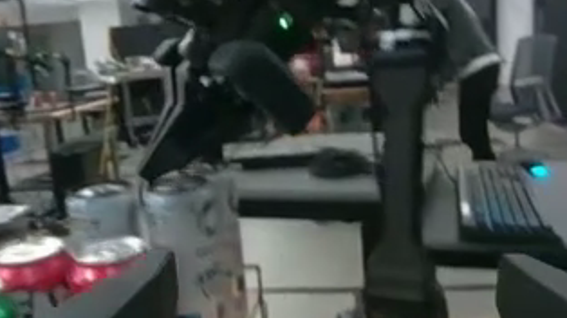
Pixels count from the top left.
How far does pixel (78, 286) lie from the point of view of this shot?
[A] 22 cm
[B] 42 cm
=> B
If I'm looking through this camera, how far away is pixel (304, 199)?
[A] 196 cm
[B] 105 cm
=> B
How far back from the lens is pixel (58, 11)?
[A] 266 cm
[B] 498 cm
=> B
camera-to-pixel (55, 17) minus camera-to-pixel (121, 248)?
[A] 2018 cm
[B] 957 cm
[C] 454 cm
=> C
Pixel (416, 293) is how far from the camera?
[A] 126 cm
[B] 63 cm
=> B
